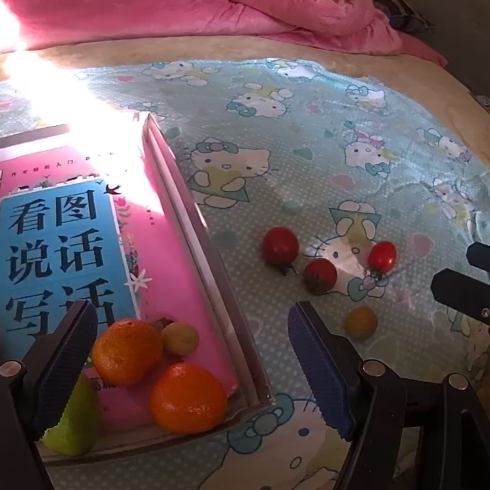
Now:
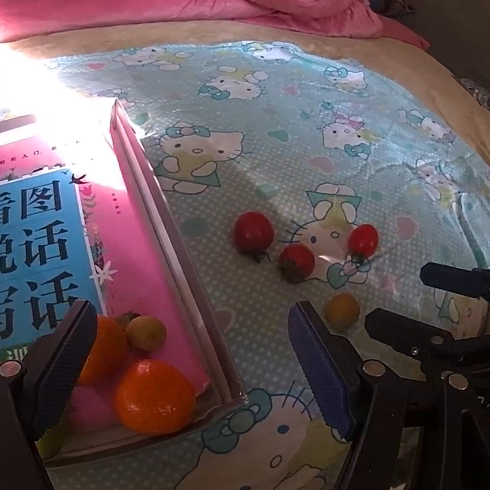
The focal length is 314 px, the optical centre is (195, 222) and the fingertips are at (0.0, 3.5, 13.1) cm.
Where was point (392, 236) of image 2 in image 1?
[409, 253]
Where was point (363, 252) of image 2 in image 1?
[381, 268]
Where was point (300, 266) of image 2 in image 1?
[323, 280]
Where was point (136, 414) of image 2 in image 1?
[171, 414]
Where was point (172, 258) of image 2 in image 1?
[204, 268]
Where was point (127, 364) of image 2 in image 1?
[162, 367]
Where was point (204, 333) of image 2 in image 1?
[234, 340]
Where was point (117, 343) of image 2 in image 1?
[152, 347]
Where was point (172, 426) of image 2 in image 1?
[204, 426]
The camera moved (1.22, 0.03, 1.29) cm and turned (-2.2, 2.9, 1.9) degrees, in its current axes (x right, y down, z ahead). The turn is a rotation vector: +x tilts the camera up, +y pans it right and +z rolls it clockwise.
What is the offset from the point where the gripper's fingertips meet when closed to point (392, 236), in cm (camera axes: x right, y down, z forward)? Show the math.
Match in image 1: (409, 253)
Lens distortion: too large to triangulate
Depth by eye ≈ 26.6 cm
Right of the camera ≈ 19.5 cm
Down from the camera ≈ 1.4 cm
Offset = (right, down, depth) - fingertips = (19.5, 1.4, 26.6) - (0.0, 3.5, 13.1) = (19.5, -2.1, 13.5) cm
Is that point where the fingertips would close? no
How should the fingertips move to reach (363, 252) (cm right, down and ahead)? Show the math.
Match in image 1: (381, 268)
Lens distortion: too large to triangulate
Depth by eye ≈ 24.5 cm
Right of the camera ≈ 14.6 cm
Down from the camera ≈ 2.7 cm
Offset = (right, down, depth) - fingertips = (14.6, 2.7, 24.5) - (0.0, 3.5, 13.1) = (14.6, -0.8, 11.4) cm
Is that point where the fingertips would close? no
